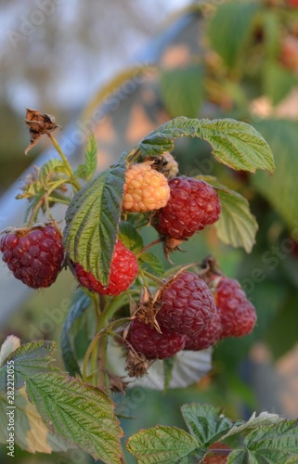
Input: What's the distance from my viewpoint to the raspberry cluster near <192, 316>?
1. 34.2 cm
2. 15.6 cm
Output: 1.
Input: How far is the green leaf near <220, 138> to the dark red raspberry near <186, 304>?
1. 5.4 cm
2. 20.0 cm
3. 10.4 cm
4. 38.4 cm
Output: 1.
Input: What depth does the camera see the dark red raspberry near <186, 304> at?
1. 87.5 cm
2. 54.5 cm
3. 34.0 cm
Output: 3.
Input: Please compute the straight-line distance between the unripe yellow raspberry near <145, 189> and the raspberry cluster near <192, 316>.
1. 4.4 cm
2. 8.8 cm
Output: 1.
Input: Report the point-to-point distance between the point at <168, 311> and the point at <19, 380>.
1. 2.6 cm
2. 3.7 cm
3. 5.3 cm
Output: 3.
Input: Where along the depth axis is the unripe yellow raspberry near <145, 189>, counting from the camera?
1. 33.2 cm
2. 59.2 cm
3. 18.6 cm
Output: 1.
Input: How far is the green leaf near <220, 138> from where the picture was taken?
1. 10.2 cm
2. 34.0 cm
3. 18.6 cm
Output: 2.
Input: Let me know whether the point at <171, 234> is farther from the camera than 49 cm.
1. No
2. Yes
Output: 1.
